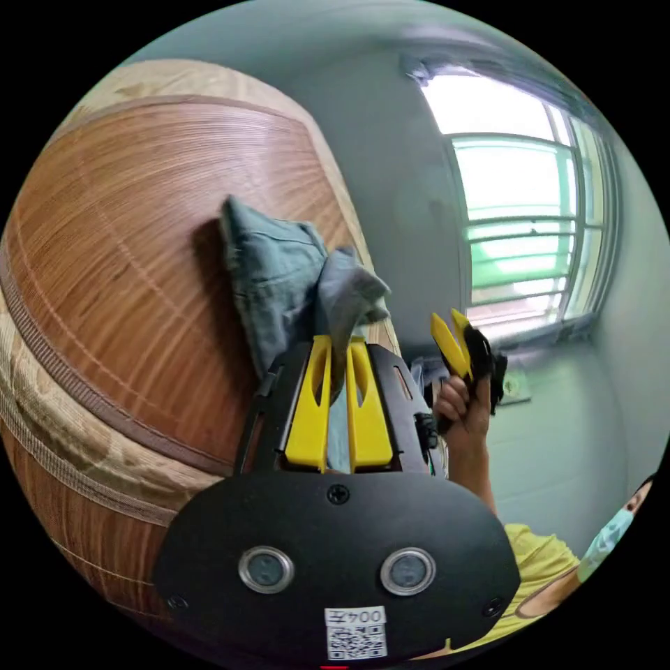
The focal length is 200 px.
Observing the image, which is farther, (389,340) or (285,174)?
(389,340)

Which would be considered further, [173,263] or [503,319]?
[503,319]

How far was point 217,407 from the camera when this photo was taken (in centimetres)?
14.7

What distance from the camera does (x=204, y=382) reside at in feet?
0.458

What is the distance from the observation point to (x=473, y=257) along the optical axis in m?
1.303

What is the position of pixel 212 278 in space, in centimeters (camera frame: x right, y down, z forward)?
(-11.5, -5.7, 15.6)

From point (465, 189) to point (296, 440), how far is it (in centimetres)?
164.2

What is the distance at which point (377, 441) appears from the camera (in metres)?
0.067

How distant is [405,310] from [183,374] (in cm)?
181.7

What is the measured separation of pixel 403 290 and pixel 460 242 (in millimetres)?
623

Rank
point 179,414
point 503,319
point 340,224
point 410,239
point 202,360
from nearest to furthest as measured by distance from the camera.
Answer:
point 179,414 < point 202,360 < point 340,224 < point 410,239 < point 503,319

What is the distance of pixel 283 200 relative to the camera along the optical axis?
0.275 m

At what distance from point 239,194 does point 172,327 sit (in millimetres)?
177

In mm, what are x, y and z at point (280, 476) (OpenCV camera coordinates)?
(-17, 41, 49)

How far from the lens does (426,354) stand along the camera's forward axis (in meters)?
2.049

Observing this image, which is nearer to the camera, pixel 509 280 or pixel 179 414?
pixel 179 414

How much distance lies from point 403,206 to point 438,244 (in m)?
0.398

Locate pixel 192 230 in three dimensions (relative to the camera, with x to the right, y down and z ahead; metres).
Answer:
(-0.130, -0.099, 0.133)

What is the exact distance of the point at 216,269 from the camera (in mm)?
160

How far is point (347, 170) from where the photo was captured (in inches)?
38.67

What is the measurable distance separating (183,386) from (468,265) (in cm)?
183.6

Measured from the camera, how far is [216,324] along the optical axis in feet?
0.516

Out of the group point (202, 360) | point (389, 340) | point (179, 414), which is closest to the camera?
point (179, 414)
